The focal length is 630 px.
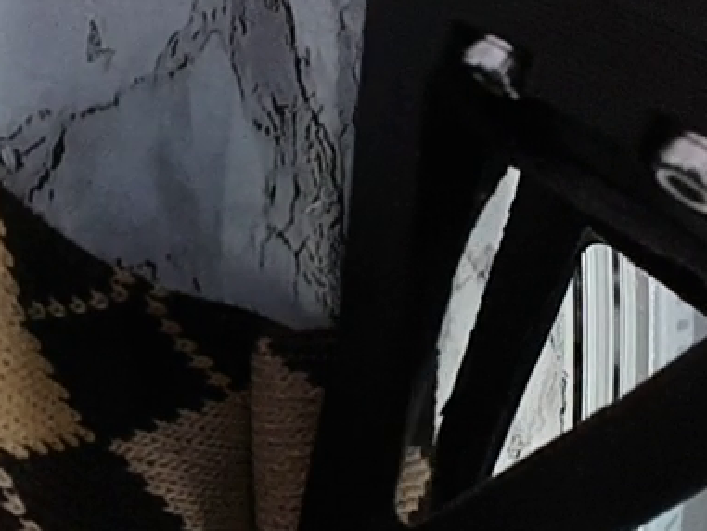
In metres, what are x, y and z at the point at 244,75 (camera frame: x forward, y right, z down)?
(0.091, -0.016, -0.029)

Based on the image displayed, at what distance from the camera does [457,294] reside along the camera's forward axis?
0.124 metres

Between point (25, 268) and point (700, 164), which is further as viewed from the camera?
point (25, 268)

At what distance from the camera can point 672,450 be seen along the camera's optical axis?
0.044m

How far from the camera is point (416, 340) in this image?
2.65 inches

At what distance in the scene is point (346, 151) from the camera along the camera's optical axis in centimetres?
10.5

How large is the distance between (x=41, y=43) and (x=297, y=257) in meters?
0.049

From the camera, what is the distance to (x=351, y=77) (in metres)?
0.107

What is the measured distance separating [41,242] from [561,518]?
66 mm

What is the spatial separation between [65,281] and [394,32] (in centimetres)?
4.9

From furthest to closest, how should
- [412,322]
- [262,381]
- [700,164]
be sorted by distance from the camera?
[262,381]
[412,322]
[700,164]

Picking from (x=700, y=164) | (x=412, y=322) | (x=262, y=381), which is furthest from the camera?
(x=262, y=381)

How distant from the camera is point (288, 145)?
0.097 metres

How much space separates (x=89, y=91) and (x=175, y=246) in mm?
24

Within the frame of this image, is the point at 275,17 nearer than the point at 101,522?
No

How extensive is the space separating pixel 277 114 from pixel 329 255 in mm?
24

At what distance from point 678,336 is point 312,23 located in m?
0.197

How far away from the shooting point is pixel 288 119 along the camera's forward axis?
0.318 feet

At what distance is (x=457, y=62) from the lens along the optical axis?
5.8 cm

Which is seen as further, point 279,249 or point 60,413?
point 279,249

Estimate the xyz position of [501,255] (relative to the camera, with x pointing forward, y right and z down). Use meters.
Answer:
(0.102, 0.025, -0.002)

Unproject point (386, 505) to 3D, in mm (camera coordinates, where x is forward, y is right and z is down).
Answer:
(68, 4, 27)

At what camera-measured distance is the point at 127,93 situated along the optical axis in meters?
0.078
